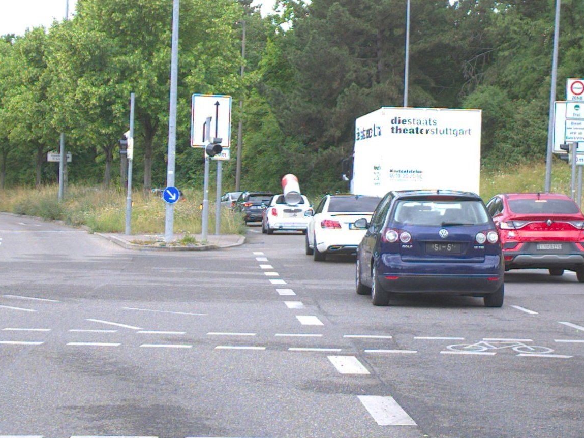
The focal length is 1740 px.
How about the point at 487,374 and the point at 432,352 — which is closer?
the point at 487,374

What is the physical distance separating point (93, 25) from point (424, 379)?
5158 centimetres

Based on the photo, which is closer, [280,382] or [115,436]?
[115,436]

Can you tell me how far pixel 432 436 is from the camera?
1061 centimetres

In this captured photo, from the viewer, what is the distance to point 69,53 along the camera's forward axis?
69.5m

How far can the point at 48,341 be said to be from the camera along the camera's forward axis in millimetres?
16548

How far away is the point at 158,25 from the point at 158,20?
192 mm

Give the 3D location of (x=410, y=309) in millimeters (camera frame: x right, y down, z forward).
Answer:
(1551, 1169, 22815)

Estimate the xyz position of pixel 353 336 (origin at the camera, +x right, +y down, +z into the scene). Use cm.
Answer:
(63, 120, 1798)

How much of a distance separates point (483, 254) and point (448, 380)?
8369 millimetres

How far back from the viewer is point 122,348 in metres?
16.1

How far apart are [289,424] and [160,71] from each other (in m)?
50.2

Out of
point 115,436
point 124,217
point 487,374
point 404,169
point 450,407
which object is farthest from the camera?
point 124,217

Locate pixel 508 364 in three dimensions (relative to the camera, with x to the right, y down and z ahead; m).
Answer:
(1.88, 1.25, 15.16)

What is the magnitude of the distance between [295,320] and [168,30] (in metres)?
43.7

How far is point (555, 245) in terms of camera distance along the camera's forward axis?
2880 cm

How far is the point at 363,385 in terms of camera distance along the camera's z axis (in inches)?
524

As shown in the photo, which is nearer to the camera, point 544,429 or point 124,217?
point 544,429

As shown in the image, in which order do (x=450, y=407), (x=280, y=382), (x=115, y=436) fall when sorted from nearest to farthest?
(x=115, y=436) → (x=450, y=407) → (x=280, y=382)

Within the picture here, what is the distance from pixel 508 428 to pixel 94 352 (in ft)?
17.7

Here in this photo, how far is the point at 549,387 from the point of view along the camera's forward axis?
44.0 feet

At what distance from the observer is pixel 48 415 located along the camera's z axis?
443 inches

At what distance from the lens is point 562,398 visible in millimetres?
12757
